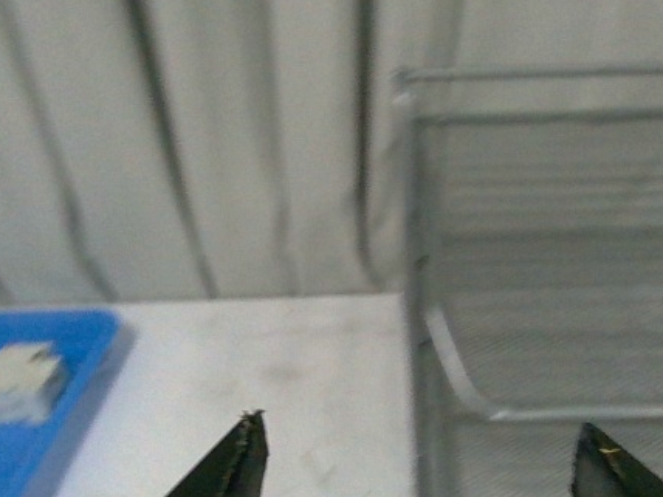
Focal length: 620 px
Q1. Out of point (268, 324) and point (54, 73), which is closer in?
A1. Point (54, 73).

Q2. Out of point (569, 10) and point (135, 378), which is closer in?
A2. Point (569, 10).

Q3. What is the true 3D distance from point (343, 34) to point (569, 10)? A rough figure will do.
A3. 17 cm.

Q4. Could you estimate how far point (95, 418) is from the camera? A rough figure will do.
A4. 50 cm.

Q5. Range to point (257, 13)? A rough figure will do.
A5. 48 cm.

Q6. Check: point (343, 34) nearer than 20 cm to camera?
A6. No.

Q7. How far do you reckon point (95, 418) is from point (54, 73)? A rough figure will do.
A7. 28 cm.

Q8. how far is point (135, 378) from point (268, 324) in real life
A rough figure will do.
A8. 13 cm.

